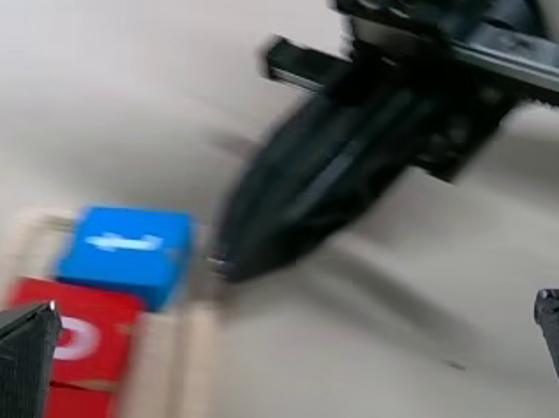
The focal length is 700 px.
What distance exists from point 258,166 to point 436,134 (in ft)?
0.17

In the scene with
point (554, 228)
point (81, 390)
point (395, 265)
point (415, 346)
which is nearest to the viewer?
point (81, 390)

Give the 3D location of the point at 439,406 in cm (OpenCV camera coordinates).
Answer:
(4.0, 4.9, 17.1)

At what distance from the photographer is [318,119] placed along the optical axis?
199 mm

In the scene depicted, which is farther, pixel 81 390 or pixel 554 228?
pixel 554 228

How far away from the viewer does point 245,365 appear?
6.69 inches

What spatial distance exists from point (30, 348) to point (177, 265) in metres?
0.10

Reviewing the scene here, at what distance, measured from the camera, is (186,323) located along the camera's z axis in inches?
6.98

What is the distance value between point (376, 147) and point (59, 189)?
10.2 centimetres

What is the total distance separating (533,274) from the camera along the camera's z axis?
0.23m

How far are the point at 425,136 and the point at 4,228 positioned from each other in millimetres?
124

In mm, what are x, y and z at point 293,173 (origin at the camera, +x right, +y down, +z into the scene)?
(4, -9, 185)

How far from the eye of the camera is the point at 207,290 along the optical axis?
189mm

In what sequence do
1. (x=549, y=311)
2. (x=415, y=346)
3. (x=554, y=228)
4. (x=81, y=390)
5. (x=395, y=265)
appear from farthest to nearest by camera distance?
(x=554, y=228), (x=395, y=265), (x=415, y=346), (x=81, y=390), (x=549, y=311)

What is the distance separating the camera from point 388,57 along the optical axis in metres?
0.20

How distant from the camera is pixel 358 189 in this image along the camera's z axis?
0.608 feet

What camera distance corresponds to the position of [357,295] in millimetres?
203

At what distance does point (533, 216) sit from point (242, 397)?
14.7cm

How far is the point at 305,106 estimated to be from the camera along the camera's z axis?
0.669 feet

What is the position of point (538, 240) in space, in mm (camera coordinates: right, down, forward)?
(90, 11, 246)

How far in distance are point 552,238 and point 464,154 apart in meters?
0.06

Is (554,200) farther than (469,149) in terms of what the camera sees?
Yes

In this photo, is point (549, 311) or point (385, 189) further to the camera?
point (385, 189)
